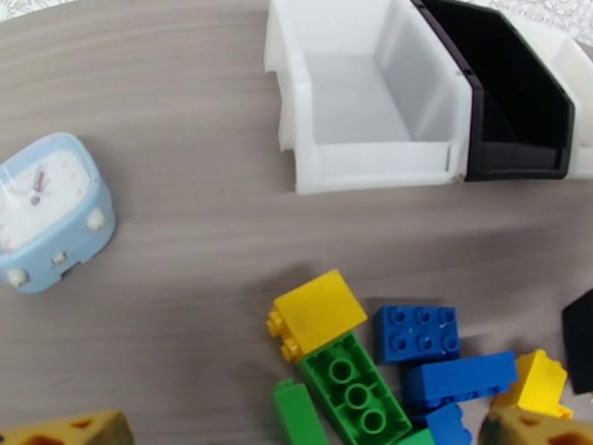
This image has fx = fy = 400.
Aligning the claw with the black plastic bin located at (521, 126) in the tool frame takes 210 millimetres right and 37 millimetres up.
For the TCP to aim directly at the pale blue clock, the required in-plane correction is 152 millimetres left and 9 millimetres up.
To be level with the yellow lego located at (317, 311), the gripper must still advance 106 millimetres.
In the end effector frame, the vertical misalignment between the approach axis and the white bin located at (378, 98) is 48 millimetres up.
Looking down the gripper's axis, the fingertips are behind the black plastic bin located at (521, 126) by 275 millimetres.
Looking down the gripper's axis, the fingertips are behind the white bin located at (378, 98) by 285 millimetres.
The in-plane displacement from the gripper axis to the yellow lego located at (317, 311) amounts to 9 millimetres right and 38 millimetres down.
